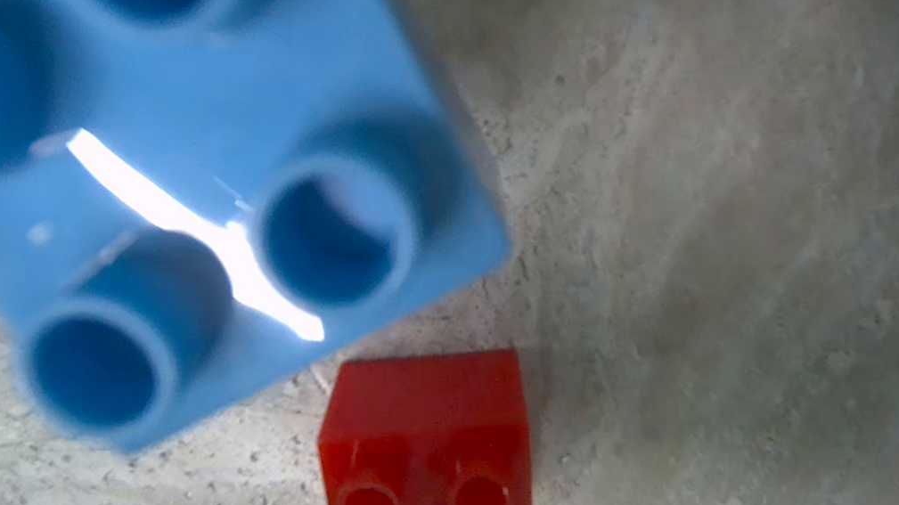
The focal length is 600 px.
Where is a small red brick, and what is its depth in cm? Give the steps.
Location: (431, 479)
Edges: (324, 494), (531, 477)
Apparent span = √((531 - 324)² + (494 - 477)²) = 208 px
Actual span ≈ 3.0 cm
Depth = focal length × actual span / apparent span = 600 × 3.0 / 208 = 8.7 cm
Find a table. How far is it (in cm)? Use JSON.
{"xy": [801, 237], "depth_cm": 10.0}
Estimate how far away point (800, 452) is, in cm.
11.5
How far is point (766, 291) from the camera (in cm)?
10.4
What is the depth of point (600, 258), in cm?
10.1
